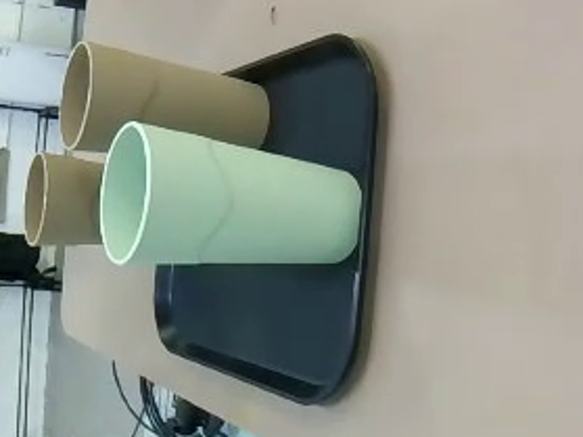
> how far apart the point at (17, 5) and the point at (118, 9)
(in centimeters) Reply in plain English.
Straight-line distance, the point at (17, 5) to the point at (118, 9): 361.4 centimeters.
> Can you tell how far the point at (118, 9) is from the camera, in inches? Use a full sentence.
The point at (118, 9) lies at roughly 39.5 inches from the camera.
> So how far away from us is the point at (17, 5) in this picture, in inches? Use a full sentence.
The distance from the camera to the point at (17, 5) is 165.2 inches.
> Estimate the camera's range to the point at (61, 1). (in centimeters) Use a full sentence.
From the lens, the point at (61, 1) is about 366.2 centimeters away.
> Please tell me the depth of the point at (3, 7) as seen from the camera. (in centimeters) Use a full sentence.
From where the picture was taken, the point at (3, 7) is about 415.3 centimeters away.
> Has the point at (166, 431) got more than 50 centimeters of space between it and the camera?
yes
